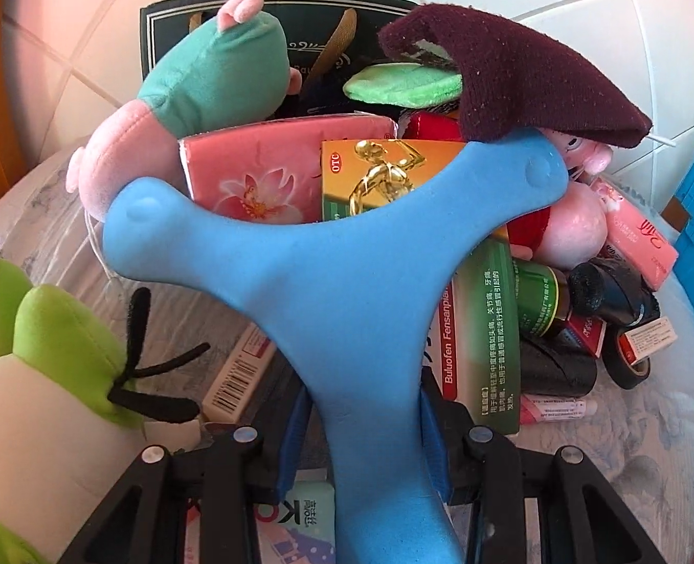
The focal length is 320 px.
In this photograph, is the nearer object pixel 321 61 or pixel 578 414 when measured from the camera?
pixel 578 414

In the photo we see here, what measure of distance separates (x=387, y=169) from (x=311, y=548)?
0.14 metres

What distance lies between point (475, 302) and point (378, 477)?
0.07 metres

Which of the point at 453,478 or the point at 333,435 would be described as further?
the point at 333,435

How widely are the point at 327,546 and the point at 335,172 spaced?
0.14 meters

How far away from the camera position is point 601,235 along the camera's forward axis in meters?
0.16

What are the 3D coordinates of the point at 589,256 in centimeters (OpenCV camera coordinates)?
(16.3, -1.9, 16.6)

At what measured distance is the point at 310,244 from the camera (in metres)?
0.10

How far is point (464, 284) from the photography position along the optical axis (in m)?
0.12

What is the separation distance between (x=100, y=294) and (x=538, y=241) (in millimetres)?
288

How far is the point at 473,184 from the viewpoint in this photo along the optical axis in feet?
0.37

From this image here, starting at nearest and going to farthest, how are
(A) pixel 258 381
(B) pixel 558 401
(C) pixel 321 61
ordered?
(A) pixel 258 381 → (B) pixel 558 401 → (C) pixel 321 61

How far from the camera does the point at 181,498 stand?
0.195ft

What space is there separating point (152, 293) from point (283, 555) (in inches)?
6.43

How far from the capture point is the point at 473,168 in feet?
0.37

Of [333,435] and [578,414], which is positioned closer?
[333,435]

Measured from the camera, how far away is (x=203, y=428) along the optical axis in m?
0.10

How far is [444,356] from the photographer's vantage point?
111 mm

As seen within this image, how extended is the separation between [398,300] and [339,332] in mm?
22

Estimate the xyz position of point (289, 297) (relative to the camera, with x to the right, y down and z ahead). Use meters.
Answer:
(-0.019, 0.005, 0.102)

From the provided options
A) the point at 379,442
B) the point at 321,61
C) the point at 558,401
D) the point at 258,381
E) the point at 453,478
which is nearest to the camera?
the point at 453,478

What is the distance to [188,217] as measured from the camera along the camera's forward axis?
103 mm

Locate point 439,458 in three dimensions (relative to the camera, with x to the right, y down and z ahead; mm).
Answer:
(23, 45, 69)
